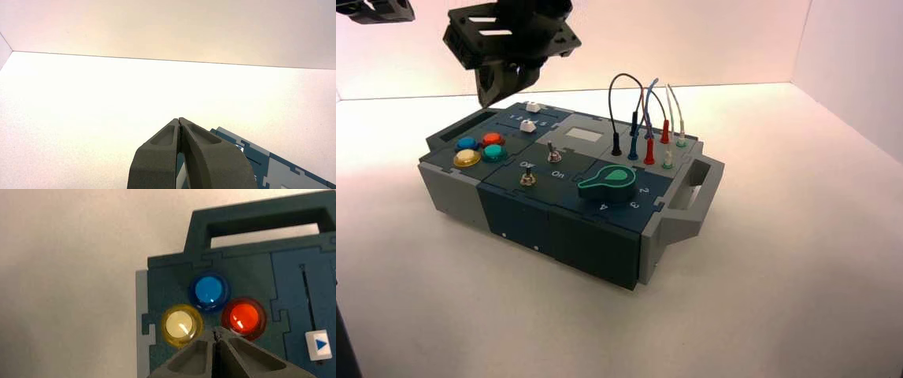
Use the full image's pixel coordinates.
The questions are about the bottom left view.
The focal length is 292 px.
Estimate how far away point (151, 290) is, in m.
0.232
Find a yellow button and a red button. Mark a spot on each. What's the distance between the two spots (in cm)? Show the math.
Yellow button: at (181, 325), depth ≈ 21.2 cm
Red button: at (244, 317), depth ≈ 20.5 cm
Offset across the image ≈ 4.5 cm
Depth offset = 21.2 − 20.5 = 0.7 cm
Total distance = √(offset across the image² + depth offset²) = √(4.5² + 0.7²) = 4.6 cm
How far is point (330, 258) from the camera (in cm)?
21.4
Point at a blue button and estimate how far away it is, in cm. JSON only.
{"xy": [210, 292], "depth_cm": 21.5}
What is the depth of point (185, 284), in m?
0.228
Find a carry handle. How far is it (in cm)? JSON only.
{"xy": [266, 225], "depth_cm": 24.1}
